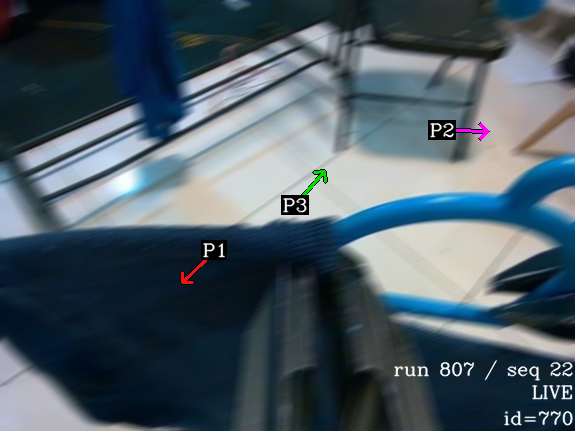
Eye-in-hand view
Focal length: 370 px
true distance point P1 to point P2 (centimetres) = 144.7
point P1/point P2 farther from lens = point P2
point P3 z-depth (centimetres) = 109.0
